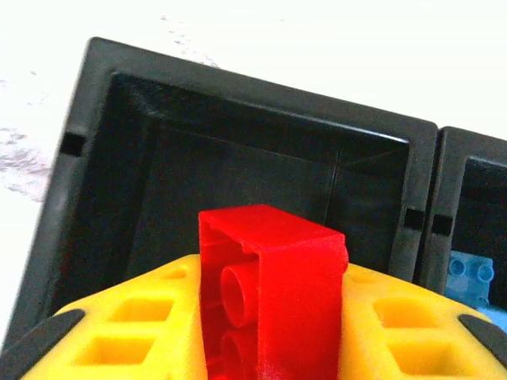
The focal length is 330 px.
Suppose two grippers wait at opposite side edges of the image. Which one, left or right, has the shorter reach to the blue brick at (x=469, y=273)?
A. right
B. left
A
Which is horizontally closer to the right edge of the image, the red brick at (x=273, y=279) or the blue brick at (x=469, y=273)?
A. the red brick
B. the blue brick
B
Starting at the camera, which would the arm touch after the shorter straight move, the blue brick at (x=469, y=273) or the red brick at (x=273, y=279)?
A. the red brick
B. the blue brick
A
